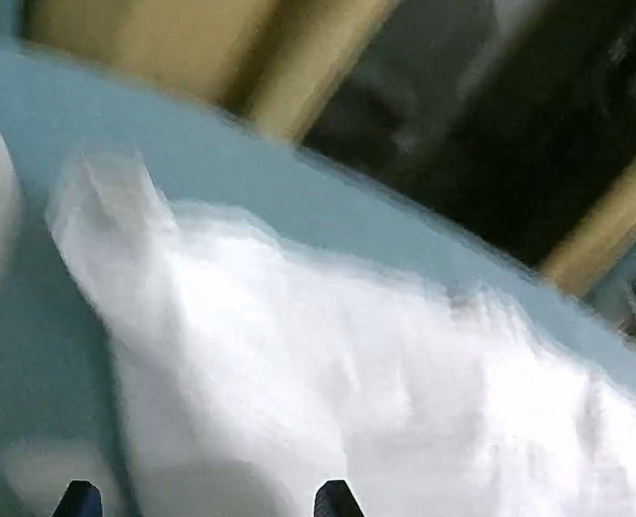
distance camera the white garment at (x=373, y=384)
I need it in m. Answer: About 0.220 m from the camera.
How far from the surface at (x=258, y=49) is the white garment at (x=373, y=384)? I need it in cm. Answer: They're about 28.2 cm apart.
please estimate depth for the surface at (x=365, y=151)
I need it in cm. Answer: 139.9 cm or so.
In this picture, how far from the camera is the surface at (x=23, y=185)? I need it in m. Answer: The surface at (x=23, y=185) sits about 0.186 m away.
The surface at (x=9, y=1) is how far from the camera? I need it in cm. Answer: That's 25.3 cm.
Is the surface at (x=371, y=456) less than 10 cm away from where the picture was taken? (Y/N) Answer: N
